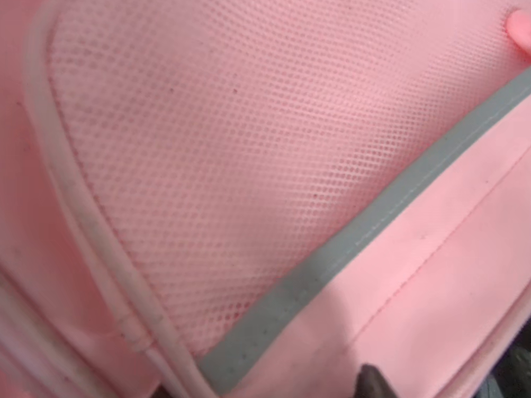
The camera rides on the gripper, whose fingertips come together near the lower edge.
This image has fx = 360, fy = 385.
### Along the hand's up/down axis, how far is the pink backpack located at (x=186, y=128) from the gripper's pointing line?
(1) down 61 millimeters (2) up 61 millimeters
2

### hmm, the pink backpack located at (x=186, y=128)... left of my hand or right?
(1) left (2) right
1

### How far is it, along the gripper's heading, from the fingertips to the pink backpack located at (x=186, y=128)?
17 millimeters

